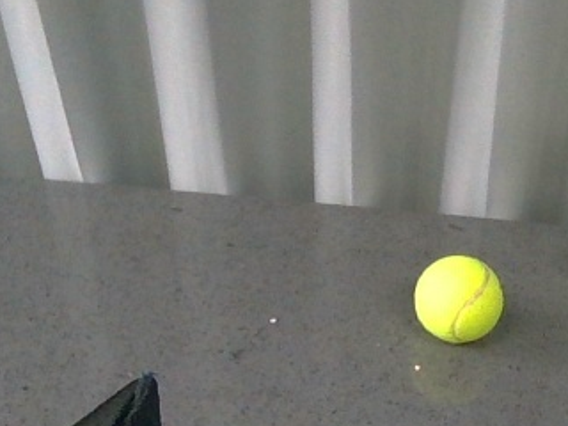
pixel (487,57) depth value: 0.62 m
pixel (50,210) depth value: 0.75 m
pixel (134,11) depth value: 0.71 m
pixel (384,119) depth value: 0.68 m
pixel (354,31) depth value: 0.64 m
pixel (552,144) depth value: 0.66 m
